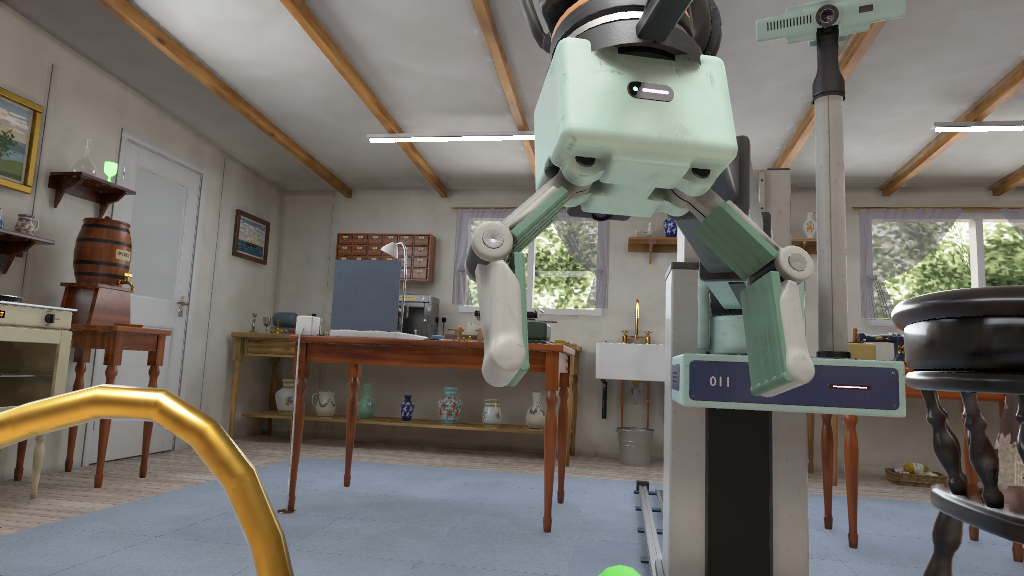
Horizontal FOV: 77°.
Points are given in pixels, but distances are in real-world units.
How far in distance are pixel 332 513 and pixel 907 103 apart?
12.463 ft

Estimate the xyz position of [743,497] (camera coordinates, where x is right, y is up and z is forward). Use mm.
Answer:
(458, -414, 1273)

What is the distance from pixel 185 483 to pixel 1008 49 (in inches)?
184.21

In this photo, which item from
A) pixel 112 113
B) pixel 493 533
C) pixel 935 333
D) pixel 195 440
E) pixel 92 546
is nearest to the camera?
pixel 195 440

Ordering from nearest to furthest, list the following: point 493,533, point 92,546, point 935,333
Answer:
point 935,333
point 92,546
point 493,533

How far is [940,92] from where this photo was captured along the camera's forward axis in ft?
11.716

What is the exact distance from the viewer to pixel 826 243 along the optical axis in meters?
1.250

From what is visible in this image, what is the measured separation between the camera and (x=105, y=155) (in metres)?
3.851

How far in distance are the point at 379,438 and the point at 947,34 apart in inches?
183.88

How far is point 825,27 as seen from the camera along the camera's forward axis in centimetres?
130.0

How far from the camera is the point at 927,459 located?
4.715 metres

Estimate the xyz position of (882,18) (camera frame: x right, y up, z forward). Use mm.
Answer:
(697, 507, 1211)

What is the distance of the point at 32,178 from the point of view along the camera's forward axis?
131.78 inches

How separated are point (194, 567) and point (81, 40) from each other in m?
2.992

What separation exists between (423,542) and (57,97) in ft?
10.270

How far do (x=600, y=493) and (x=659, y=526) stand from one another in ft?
2.417

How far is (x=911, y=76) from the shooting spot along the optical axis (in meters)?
3.426

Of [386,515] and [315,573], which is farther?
[386,515]

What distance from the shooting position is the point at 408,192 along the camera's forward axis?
222.86 inches

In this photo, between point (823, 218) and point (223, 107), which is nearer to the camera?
point (823, 218)

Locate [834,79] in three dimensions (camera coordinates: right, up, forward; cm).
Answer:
(64.1, 41.4, 127.9)

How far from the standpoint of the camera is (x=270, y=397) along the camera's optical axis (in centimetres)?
554.3

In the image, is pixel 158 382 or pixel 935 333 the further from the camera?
pixel 158 382
